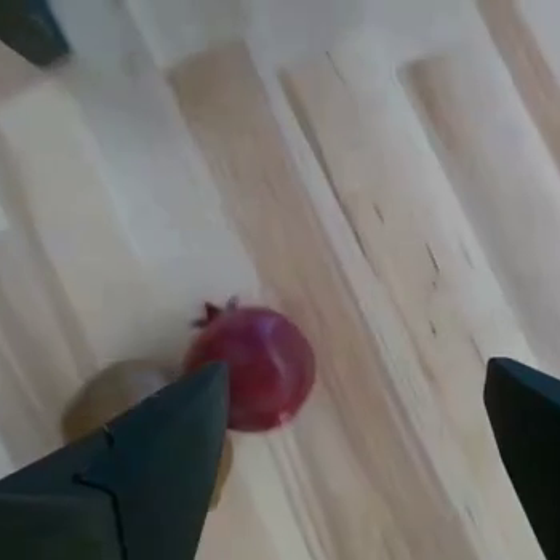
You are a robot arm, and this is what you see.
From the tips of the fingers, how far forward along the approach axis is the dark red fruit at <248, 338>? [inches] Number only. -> 3.0
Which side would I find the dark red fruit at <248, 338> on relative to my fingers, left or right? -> left
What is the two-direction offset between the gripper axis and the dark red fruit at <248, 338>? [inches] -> left by 1.4, then down by 1.1
